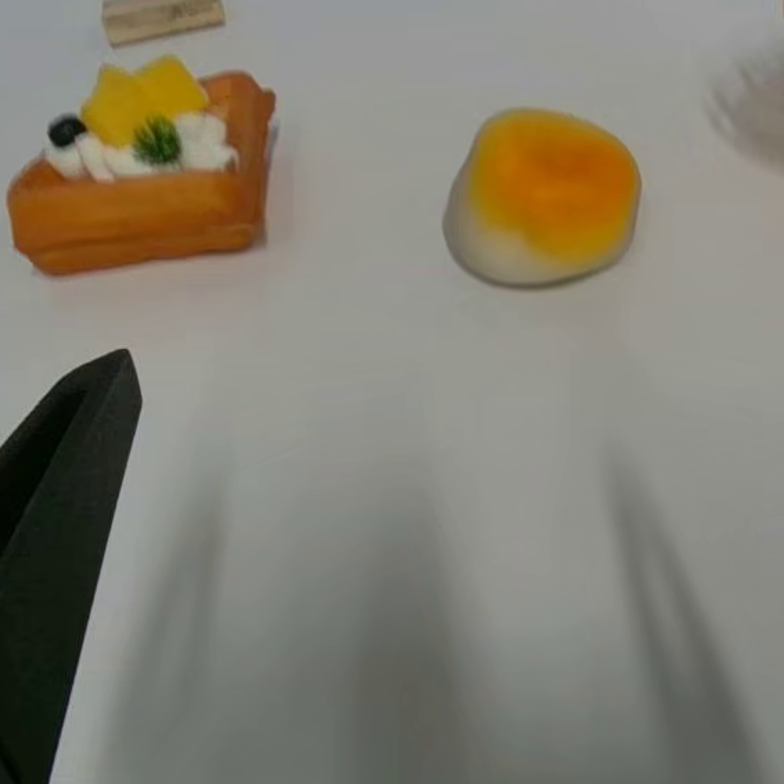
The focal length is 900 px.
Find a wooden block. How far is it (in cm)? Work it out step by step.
Position in the image: (176, 9)
Edges: (102, 24), (221, 0)
Apparent size = √((221 - 102)² + (24 - 0)²) = 121 px
Actual size ≈ 6.1 cm
Distance = focal length × actual size / apparent size = 900 × 6.1 / 121 = 45.4 cm
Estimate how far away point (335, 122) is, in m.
0.375
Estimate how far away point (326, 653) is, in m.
0.198
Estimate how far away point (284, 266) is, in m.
0.305
